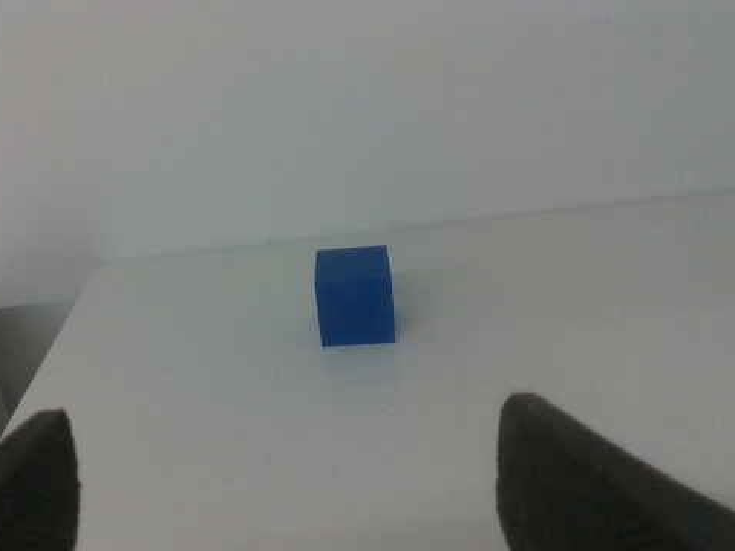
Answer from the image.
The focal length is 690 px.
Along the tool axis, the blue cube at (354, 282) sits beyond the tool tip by 31.4 centimetres.
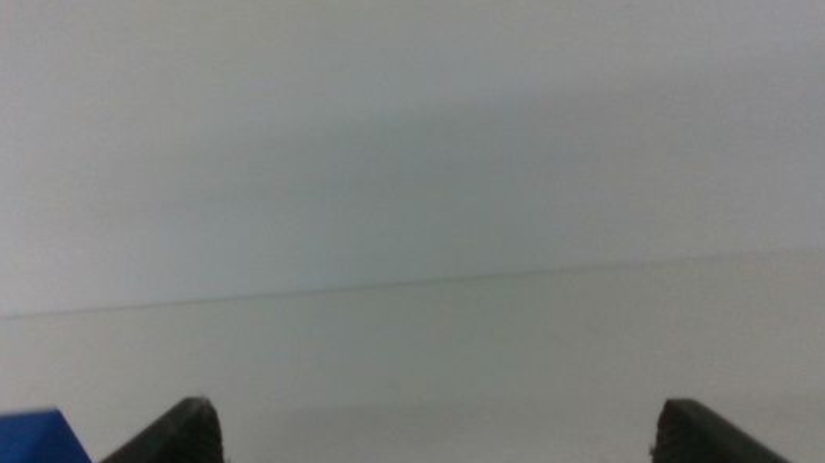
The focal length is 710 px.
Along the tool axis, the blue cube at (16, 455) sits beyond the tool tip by 18.2 centimetres.
